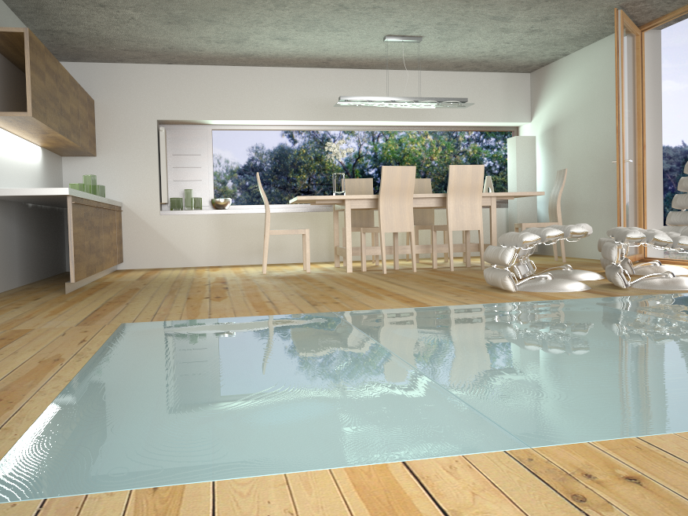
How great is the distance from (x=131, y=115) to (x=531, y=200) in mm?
5076

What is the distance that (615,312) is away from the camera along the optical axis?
3512mm

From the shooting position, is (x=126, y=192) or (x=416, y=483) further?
(x=126, y=192)

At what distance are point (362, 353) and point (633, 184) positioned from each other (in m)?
5.22

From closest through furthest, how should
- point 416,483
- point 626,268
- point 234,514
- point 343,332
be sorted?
point 234,514
point 416,483
point 343,332
point 626,268

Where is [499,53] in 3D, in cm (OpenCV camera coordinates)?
(183, -242, 812)

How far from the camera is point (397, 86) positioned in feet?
29.4

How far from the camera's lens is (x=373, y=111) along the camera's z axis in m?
8.91

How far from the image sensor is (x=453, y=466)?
1392 mm

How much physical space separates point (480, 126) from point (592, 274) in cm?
461

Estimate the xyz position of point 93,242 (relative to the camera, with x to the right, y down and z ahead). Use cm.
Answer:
(-224, -14, 631)

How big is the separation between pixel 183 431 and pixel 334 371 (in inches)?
27.9

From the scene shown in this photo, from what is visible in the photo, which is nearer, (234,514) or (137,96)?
(234,514)

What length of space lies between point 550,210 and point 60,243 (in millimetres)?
5550

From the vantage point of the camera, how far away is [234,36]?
23.7 feet

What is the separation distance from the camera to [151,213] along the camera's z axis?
844 centimetres

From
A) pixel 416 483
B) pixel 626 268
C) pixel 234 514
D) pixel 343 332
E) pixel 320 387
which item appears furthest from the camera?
pixel 626 268

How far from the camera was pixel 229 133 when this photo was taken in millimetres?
8997

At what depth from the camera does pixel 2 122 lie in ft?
18.1

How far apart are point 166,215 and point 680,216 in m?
5.67

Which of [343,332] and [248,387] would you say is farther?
[343,332]

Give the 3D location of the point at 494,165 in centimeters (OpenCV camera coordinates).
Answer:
(212, -130, 970)

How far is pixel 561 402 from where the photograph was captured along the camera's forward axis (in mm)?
1835
